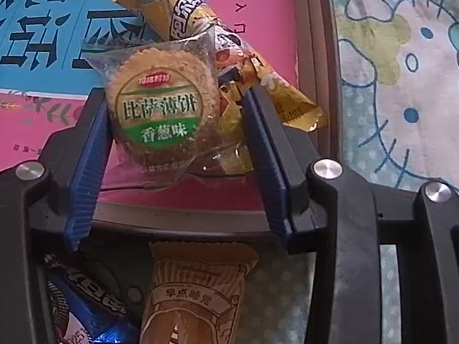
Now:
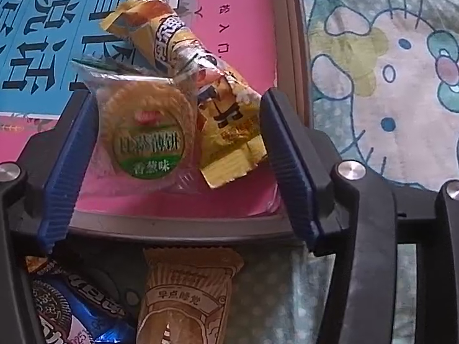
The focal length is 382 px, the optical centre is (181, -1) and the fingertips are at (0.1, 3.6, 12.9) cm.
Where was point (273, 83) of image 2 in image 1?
[293, 68]
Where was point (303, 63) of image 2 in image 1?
[328, 47]
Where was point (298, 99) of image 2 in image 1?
[321, 85]
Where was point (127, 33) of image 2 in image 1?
[139, 7]
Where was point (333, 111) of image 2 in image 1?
[355, 99]
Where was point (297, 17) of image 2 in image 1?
out of view
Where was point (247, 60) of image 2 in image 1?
[265, 41]
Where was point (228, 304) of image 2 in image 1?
[240, 304]
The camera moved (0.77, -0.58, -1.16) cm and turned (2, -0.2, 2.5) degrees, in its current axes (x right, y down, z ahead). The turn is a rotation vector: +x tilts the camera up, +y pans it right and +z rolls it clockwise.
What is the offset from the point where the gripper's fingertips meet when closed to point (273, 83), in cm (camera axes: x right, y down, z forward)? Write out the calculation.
Same point in image 1: (293, 68)
Lens distortion: small
Without the rotation = (293, 68) rotated by (-2, 0.2, -2.5) degrees = (298, 77)
Disparity in x = 298 - 273 = 25 px
Pixels from centre = 298 - 181 = 117 px
Depth = (focal length * move right - pixels from centre * move ahead) / disparity = (382 * 0.77 - 117 * (-1.16)) / 25 = (294.14 - (-135.72)) / 25 = 429.86 / 25 = 17.2 cm
Right of the camera ≈ 4.3 cm
Down from the camera ≈ 3.9 cm
Offset = (right, down, depth) - fingertips = (4.3, 3.9, 17.2) - (0.1, 3.6, 12.9) = (4.2, 0.3, 4.3) cm
Would closing now pinch that exact spot? no
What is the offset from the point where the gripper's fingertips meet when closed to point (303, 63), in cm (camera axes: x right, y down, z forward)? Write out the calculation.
Same point in image 1: (328, 47)
Lens distortion: too large to triangulate
Estimated depth ≈ 14.2 cm
Right of the camera ≈ 4.7 cm
Down from the camera ≈ 2.5 cm
Offset = (right, down, depth) - fingertips = (4.7, 2.5, 14.2) - (0.1, 3.6, 12.9) = (4.6, -1.1, 1.3) cm
Would closing now pinch that exact spot? no
